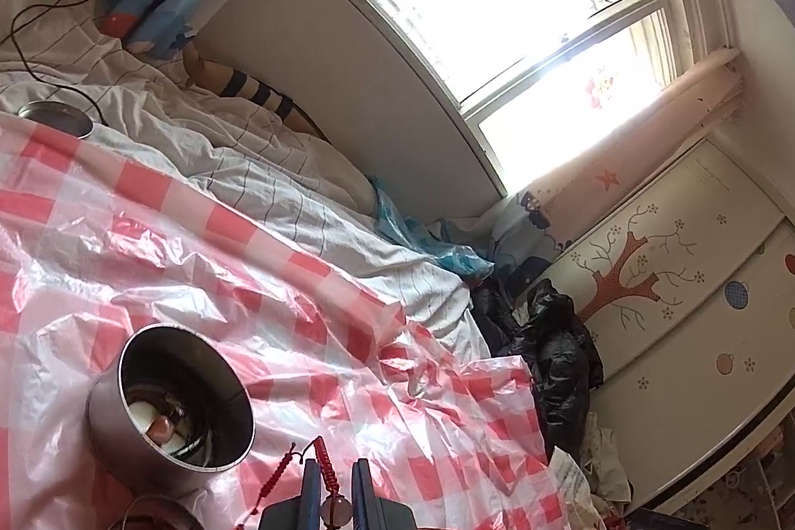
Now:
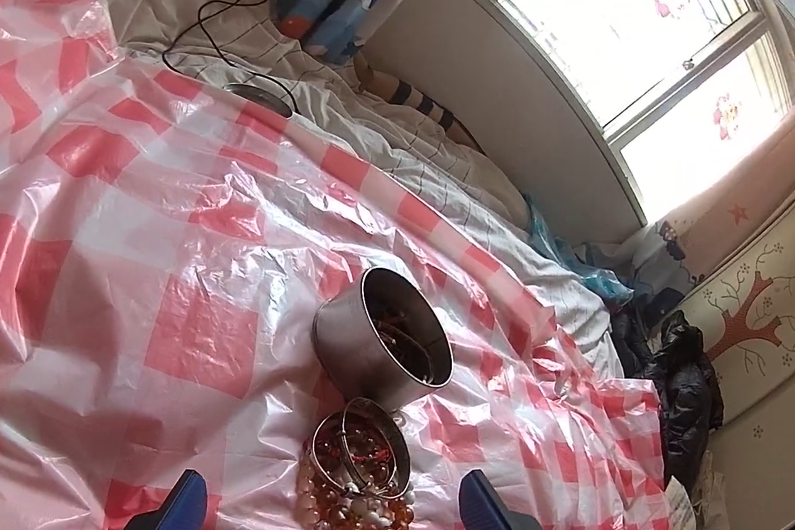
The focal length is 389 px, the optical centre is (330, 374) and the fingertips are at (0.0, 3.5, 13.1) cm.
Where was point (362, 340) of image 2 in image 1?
[124, 431]
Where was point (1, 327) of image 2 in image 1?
out of view
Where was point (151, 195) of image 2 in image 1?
out of view
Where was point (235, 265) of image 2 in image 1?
out of view
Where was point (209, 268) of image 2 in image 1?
out of view
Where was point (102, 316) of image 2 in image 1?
out of view
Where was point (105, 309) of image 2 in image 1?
out of view
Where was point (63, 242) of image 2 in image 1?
out of view
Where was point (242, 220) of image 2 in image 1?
out of view
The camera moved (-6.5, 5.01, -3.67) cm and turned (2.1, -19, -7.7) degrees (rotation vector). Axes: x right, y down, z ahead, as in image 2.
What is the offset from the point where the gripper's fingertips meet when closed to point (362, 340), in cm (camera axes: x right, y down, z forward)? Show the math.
Match in image 1: (124, 431)
Lens distortion: too large to triangulate
Depth: about 23.9 cm
Right of the camera = (x - centre x) * depth / focal length = (362 - 330) * 23.9 / 389 = 2.0 cm
Down from the camera = (y - centre y) * depth / focal length = (340 - 374) * 23.9 / 389 = -2.1 cm
Offset = (right, down, depth) - fingertips = (2.0, -2.1, 23.9) - (0.0, 3.5, 13.1) = (2.0, -5.6, 10.8) cm
Between the fingers? no
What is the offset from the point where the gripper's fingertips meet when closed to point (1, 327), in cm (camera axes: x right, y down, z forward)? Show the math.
Match in image 1: out of view, so can't triangulate
Depth: about 12.7 cm
Right of the camera: about -14.8 cm
Down from the camera: about -2.1 cm
Offset = (right, down, depth) - fingertips = (-14.8, -2.1, 12.7) - (0.0, 3.5, 13.1) = (-14.8, -5.6, -0.4) cm
Between the fingers? no
